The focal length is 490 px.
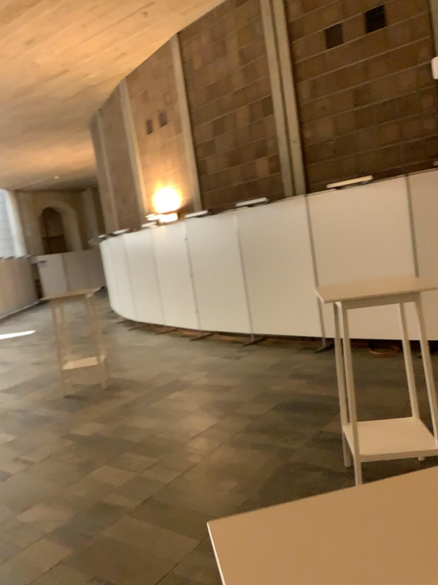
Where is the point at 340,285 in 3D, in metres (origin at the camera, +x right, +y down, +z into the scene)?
(0.71, 0.00, 2.86)

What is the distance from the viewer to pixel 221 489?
309 cm

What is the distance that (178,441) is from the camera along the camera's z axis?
3889 millimetres

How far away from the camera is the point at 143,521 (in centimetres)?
283

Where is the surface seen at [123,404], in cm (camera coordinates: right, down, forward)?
(-95, 119, 494)

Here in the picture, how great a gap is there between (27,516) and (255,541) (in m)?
2.95

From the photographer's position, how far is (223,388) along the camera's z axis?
196 inches

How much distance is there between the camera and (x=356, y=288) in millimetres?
2816

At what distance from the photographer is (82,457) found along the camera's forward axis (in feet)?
12.6

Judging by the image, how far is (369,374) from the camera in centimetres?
477

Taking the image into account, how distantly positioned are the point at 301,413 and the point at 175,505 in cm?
150

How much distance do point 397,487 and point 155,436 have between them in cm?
354

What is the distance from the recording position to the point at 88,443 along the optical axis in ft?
13.5

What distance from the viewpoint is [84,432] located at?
4.37 m

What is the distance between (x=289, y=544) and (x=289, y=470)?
2.73 metres

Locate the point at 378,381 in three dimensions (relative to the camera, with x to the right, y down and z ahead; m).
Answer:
(1.48, 0.88, 4.52)
